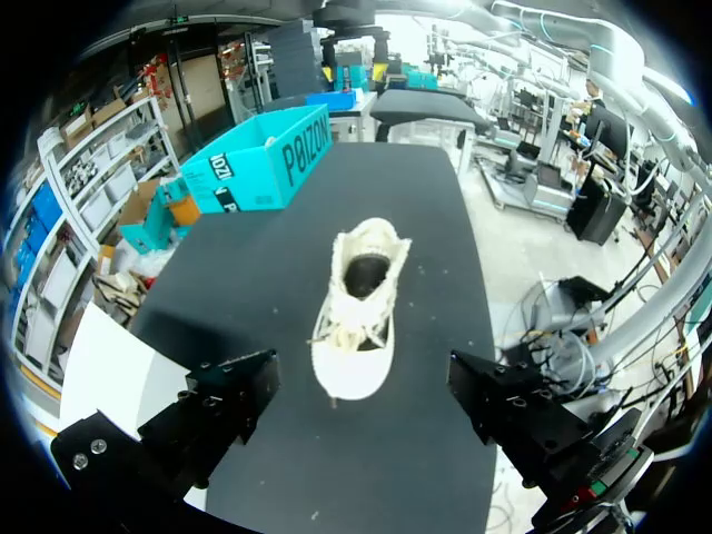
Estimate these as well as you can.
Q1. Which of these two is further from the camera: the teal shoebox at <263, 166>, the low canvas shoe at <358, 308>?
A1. teal shoebox

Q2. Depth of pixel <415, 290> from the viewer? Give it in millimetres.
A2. 346

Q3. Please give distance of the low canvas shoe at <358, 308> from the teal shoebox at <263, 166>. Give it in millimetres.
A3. 362

